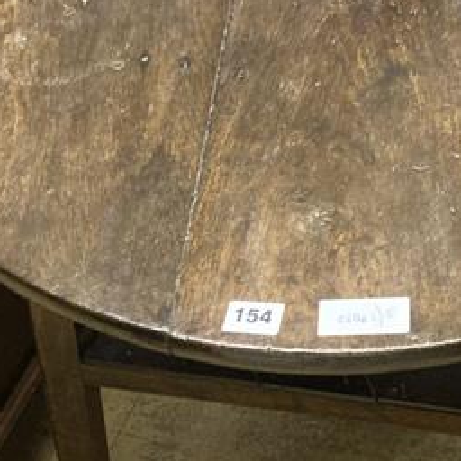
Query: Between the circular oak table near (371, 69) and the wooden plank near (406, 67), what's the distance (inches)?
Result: around 1.0 in
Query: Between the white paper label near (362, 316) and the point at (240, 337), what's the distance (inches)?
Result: around 3.3 in
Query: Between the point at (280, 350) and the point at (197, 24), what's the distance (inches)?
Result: around 12.7 in
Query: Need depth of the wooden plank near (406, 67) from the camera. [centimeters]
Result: around 134.0 cm
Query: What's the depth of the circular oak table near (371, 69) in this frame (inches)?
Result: around 52.8 in
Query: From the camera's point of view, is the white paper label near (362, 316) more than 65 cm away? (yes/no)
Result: yes
